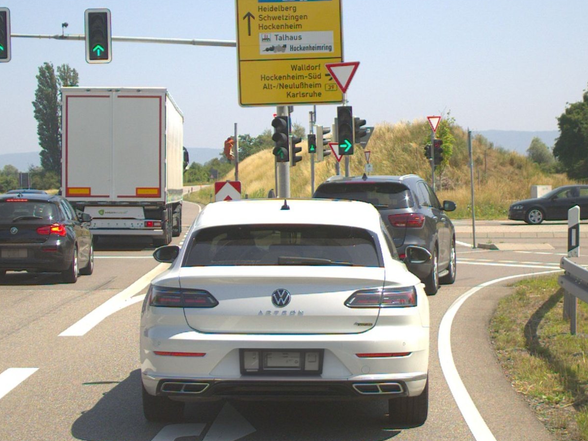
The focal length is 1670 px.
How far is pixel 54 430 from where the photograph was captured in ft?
34.5

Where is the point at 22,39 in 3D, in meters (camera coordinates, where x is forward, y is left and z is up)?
(41.36, 6.73, 4.47)

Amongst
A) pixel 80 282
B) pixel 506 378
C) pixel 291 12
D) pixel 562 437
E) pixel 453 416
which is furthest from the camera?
pixel 291 12

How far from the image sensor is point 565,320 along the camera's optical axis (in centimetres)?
1933

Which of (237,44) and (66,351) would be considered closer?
(66,351)

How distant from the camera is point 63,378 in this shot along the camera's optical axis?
13.3m

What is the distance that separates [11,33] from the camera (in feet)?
136

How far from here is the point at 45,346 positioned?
15948mm

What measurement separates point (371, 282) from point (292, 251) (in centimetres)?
56

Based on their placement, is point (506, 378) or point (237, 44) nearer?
point (506, 378)

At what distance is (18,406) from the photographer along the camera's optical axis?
38.4ft

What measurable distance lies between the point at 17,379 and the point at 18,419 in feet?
7.23

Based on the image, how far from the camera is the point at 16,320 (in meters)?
19.0

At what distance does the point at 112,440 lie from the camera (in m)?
10.2

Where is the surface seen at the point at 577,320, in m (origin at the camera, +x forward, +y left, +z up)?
(19.36, -3.27, -1.14)

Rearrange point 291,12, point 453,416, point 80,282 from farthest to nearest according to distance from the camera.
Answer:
point 291,12
point 80,282
point 453,416

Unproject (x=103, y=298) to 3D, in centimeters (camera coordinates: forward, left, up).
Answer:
(2252, 257, -104)

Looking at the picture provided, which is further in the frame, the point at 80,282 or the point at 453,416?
the point at 80,282

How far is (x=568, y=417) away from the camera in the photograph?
1128 cm

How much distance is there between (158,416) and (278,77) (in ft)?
104

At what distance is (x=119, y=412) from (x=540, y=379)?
12.6 feet

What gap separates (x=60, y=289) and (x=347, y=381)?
15.9m

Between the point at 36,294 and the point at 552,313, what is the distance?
7506mm
